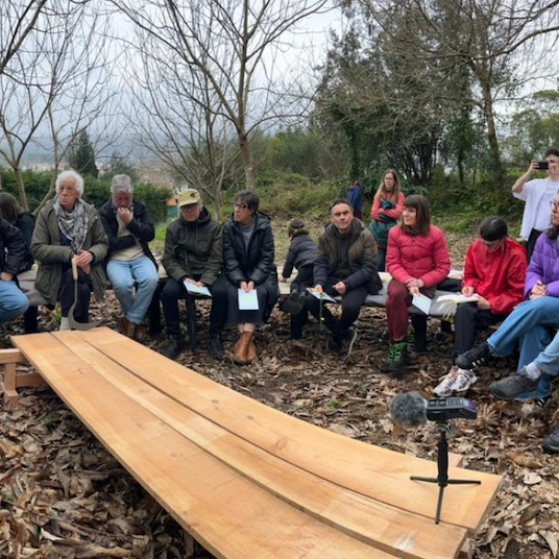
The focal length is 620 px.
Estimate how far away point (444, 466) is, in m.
1.971
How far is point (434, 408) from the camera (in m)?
2.088
